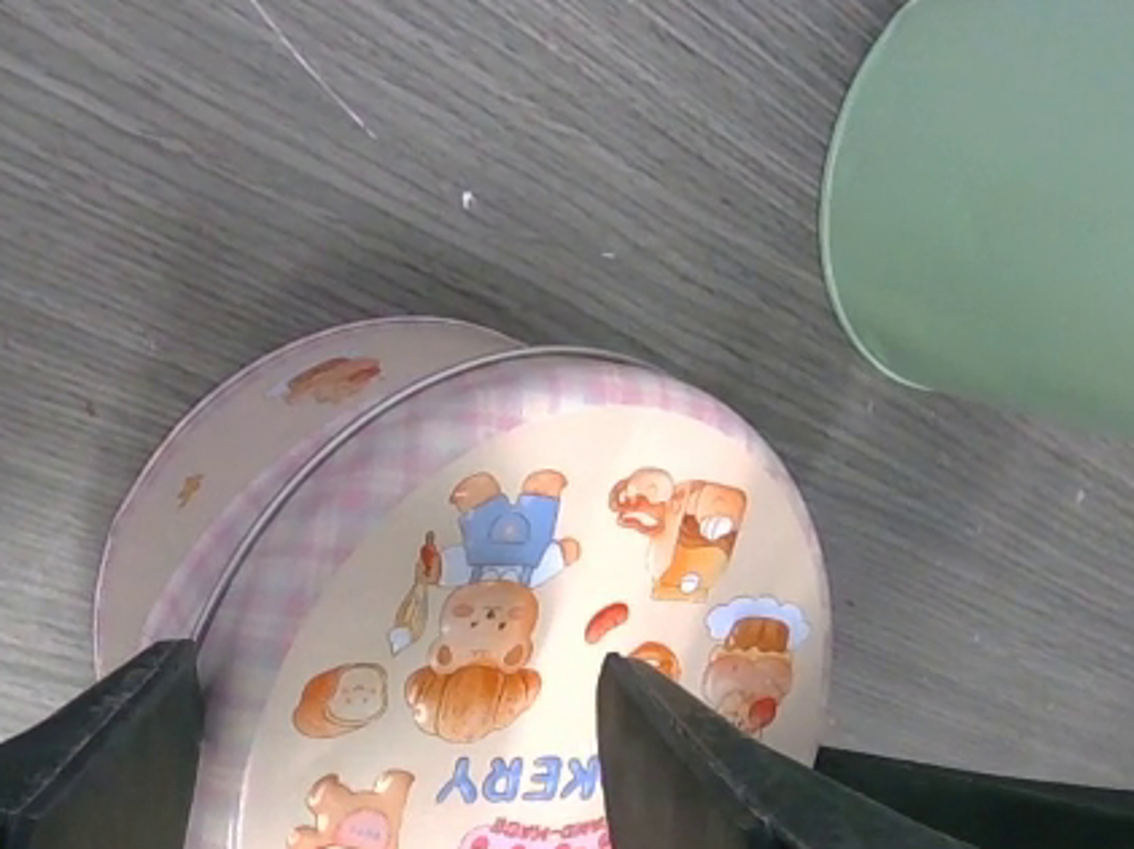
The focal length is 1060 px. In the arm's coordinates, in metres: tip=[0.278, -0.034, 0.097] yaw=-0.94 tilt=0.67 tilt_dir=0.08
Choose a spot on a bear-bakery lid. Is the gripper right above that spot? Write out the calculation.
Bear-bakery lid: pixel (494, 545)
Where the gripper would land: (387, 657)
Error right in the picture: about 0.017 m
Error up in the picture: about 0.015 m
Picture right, in the arm's axes = (cos(yaw), sin(yaw)) = (cos(-0.94), sin(-0.94)) = (0.590, -0.808)
Picture up, in the arm's axes = (-sin(yaw), cos(yaw)) = (0.808, 0.590)
Move = error right * picture right + error up * picture up = 0.017 * (0.590, -0.808) + 0.015 * (0.808, 0.590) = (0.022, -0.005) m
Target = tip + move = (0.278, -0.034) + (0.022, -0.005) = (0.300, -0.039) m
Distance to move = sqrt(0.022^2 + (-0.005)^2) = 0.023 m
Lined up (within 0.02 m)? 0.023 >= 0.02, so no
